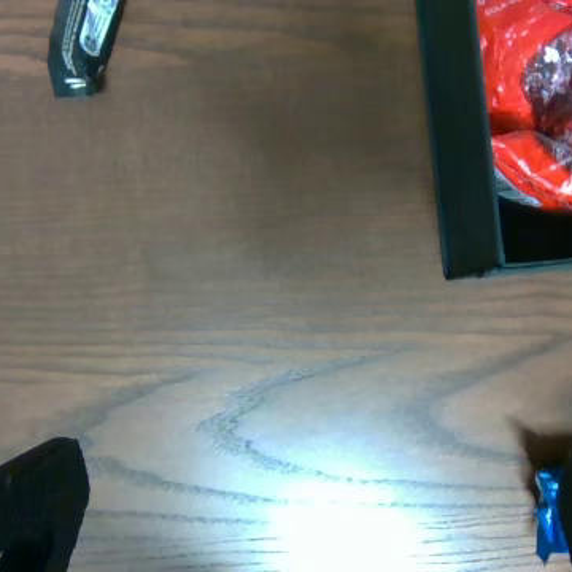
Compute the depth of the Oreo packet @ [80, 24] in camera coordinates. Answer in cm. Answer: 27.8 cm
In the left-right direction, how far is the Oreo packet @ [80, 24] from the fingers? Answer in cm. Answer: left 12.9 cm
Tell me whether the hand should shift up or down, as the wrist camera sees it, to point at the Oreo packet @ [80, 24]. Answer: up
